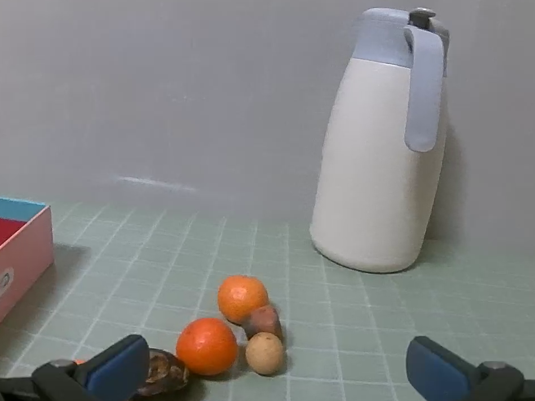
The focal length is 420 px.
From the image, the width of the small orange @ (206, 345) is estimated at 3.7cm.
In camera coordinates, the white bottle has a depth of 37.2cm.
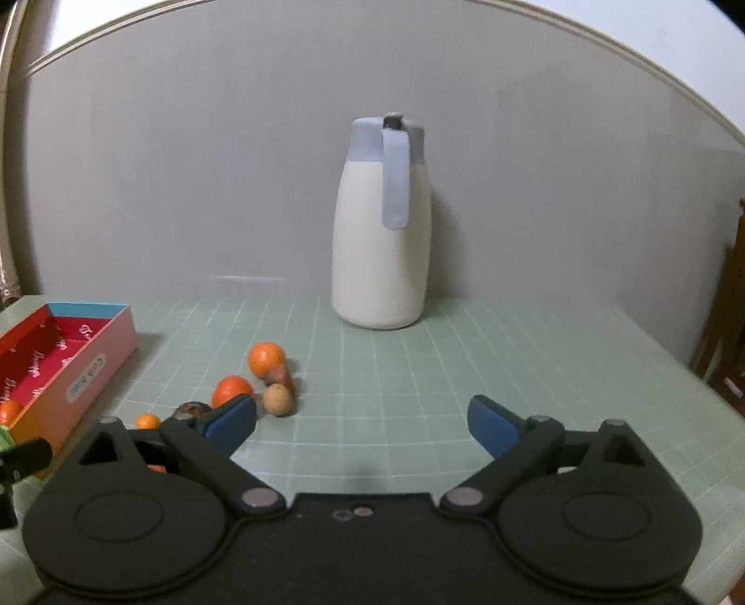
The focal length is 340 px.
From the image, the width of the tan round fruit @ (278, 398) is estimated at 2.6cm.
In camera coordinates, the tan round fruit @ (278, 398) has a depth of 27.9cm.
